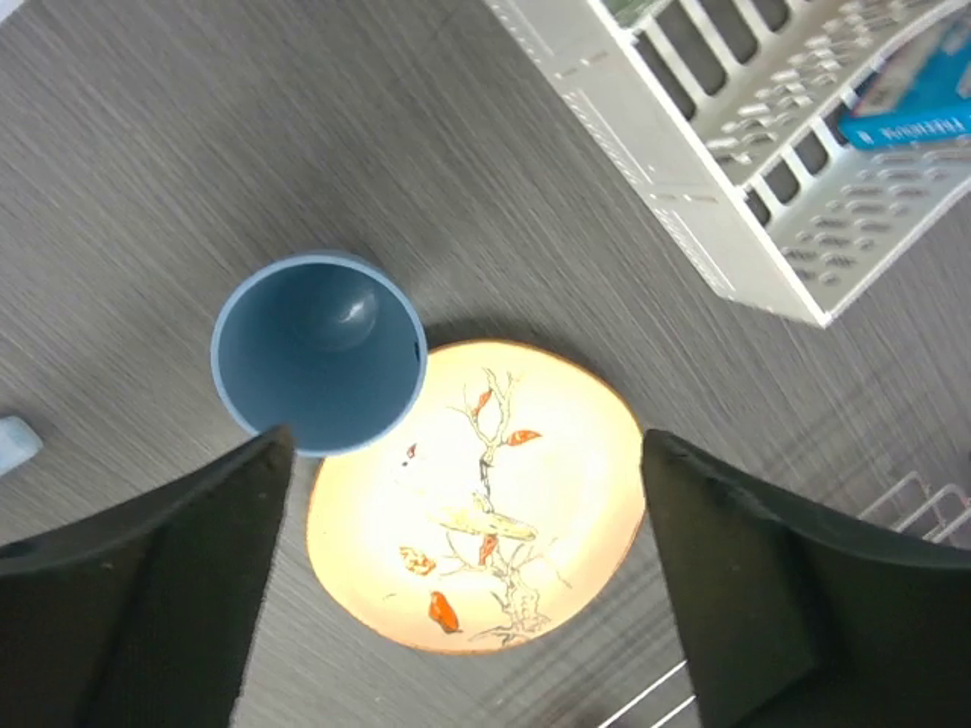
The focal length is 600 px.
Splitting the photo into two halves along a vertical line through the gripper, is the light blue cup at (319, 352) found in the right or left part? Left.
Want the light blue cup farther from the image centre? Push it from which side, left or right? Right.
